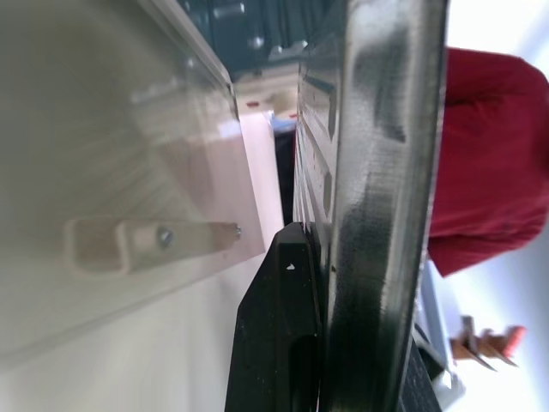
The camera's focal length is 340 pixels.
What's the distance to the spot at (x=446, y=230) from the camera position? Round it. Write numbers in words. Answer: eighty-six centimetres
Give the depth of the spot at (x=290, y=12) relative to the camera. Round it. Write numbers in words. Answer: twenty-nine centimetres
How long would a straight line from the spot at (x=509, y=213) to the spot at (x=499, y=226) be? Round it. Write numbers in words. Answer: four centimetres
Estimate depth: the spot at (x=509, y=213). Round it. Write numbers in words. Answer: eighty-three centimetres
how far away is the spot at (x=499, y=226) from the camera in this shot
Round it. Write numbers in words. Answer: eighty-five centimetres
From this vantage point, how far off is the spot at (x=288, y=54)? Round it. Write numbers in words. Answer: twenty-nine centimetres
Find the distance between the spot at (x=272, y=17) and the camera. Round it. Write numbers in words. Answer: twenty-nine centimetres
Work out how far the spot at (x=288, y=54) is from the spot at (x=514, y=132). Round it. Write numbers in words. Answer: seventy-eight centimetres
